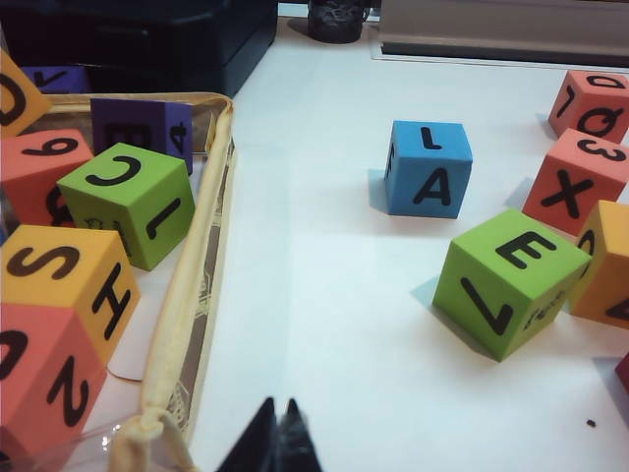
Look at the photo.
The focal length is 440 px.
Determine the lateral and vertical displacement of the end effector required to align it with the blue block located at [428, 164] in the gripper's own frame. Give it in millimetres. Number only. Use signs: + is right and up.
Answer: 77, -22
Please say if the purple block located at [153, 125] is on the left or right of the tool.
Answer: left
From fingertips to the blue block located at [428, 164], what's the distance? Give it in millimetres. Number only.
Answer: 233
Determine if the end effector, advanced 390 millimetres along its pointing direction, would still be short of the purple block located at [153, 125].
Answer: No
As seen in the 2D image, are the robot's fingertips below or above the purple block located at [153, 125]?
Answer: Below
